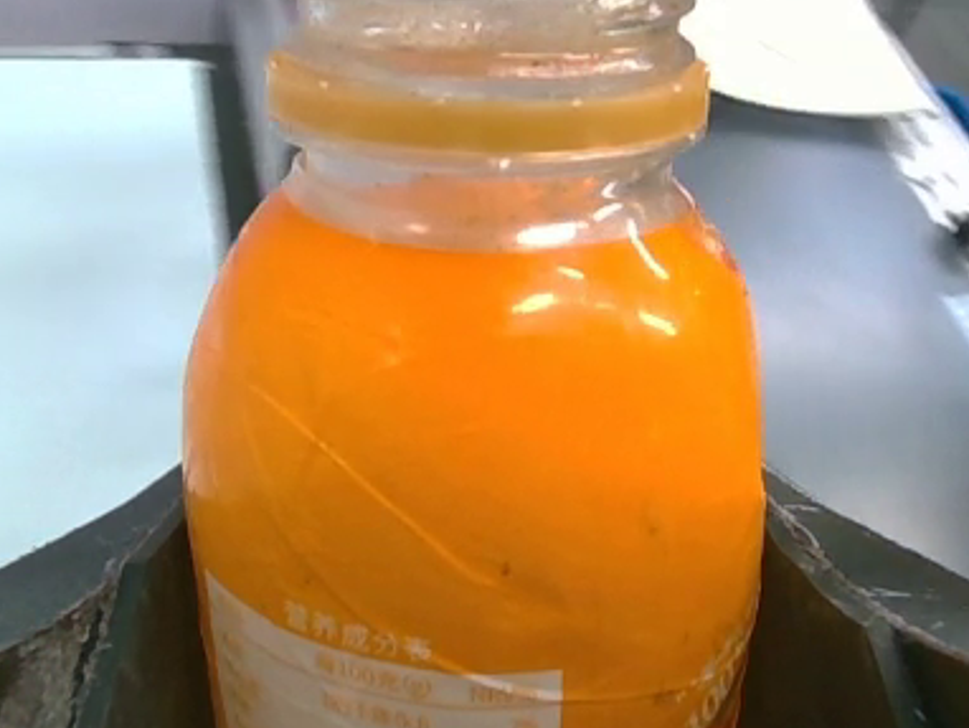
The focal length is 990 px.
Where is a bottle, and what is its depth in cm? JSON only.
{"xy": [473, 475], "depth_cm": 8.0}
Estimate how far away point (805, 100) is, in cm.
79.9
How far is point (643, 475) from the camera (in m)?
0.08
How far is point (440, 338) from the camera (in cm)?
8.1
